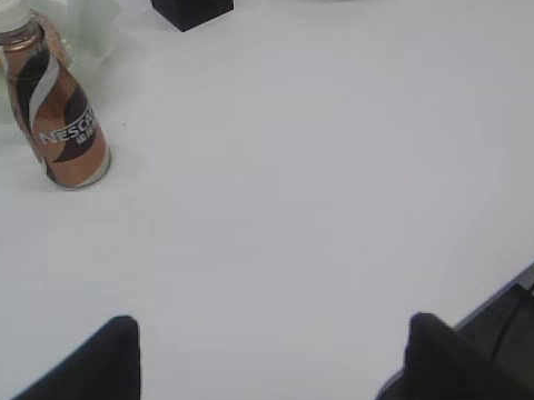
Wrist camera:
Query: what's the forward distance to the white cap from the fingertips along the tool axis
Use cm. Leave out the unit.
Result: 28
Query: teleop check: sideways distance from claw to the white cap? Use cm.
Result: 17 left
